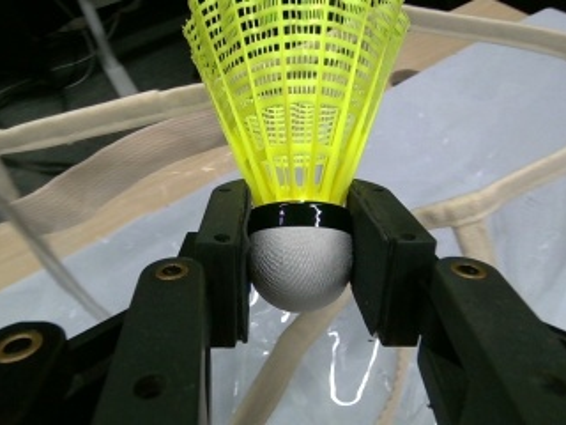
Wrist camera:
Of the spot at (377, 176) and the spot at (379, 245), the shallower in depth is the spot at (379, 245).
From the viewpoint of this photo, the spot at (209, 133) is 8.4 in away.
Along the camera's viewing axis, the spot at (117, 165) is 7.6 in out.
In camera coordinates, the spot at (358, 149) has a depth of 3.9 in.
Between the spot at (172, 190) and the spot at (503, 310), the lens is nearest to the spot at (503, 310).
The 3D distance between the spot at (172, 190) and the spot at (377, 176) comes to 8.1 in.
